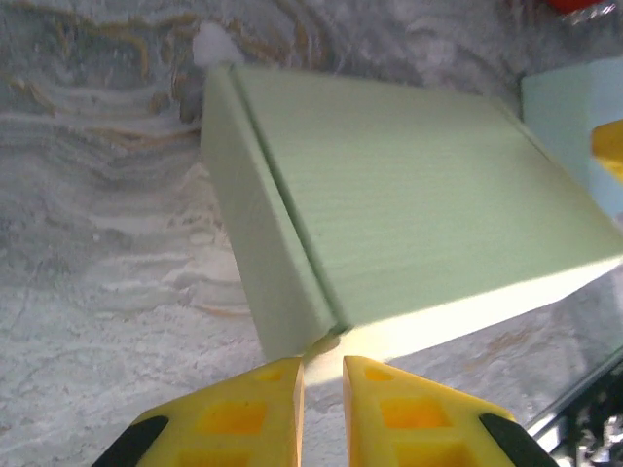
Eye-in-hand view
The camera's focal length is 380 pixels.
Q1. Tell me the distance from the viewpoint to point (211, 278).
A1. 16.6 cm

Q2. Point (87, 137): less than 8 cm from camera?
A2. no

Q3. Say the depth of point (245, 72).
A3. 12.9 cm

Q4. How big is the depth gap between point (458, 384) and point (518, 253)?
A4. 13.3 cm

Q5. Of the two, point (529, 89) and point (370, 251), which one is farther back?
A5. point (529, 89)

